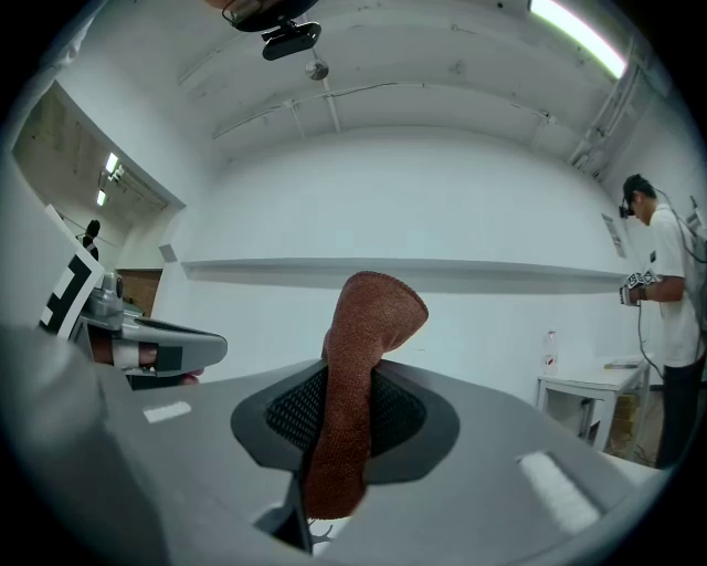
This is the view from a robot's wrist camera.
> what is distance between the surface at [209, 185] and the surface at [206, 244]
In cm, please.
97.8 cm
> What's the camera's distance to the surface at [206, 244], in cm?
122.4 cm
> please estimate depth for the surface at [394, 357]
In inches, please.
33.4 in
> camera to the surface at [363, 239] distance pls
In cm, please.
94.6 cm
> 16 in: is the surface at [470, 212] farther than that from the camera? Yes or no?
yes
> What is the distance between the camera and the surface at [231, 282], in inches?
47.5 in
